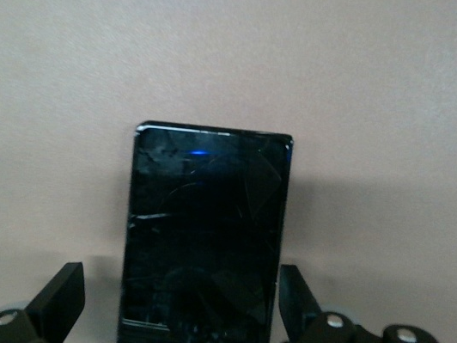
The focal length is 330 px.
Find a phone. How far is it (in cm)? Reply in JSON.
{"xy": [209, 186], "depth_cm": 14.0}
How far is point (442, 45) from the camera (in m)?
0.155
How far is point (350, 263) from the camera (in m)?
0.162
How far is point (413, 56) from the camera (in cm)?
15.5
